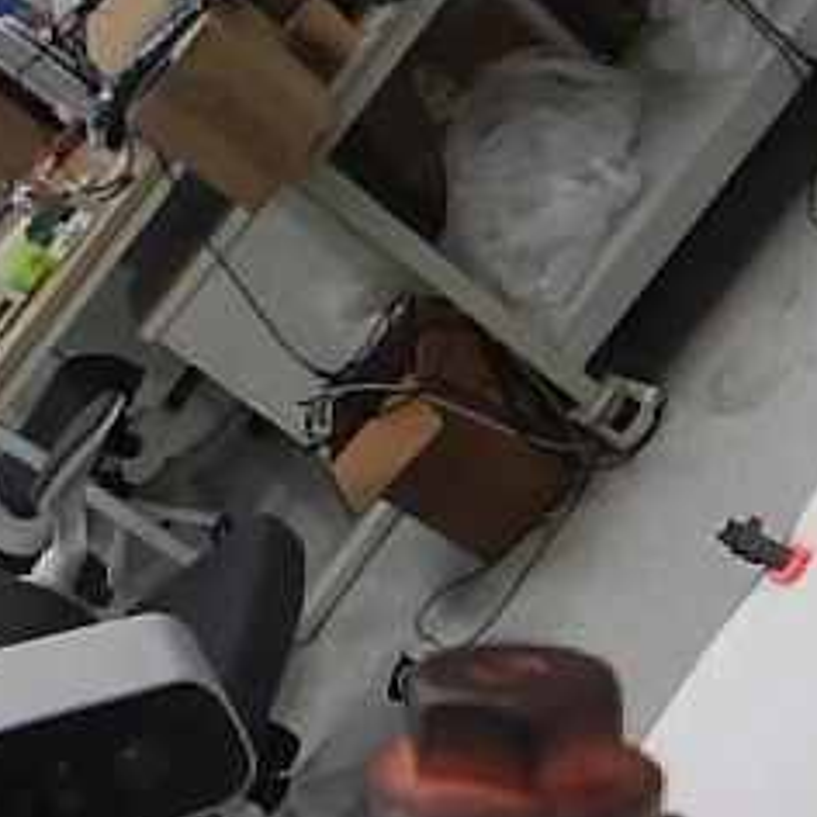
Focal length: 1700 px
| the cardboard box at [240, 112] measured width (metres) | 0.22 |
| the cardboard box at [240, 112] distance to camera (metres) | 2.34 |
